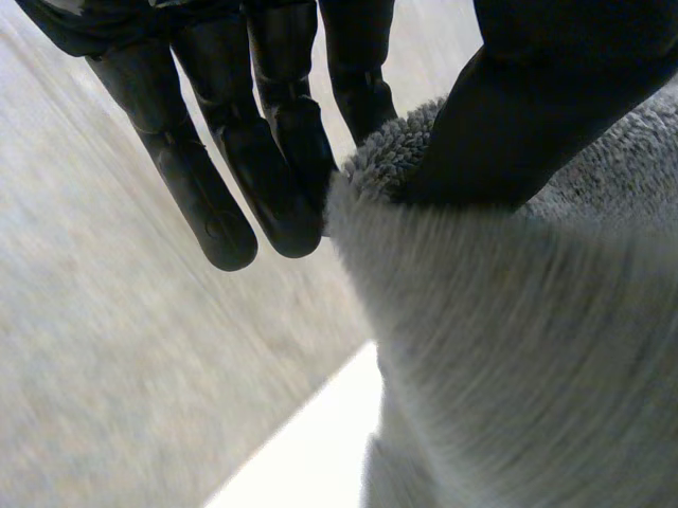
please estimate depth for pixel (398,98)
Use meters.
0.874
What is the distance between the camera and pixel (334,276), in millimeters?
757
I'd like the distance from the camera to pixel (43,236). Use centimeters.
58.6
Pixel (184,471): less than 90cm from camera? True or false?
true
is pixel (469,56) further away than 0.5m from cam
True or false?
true
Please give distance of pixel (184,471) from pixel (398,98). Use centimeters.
78.8
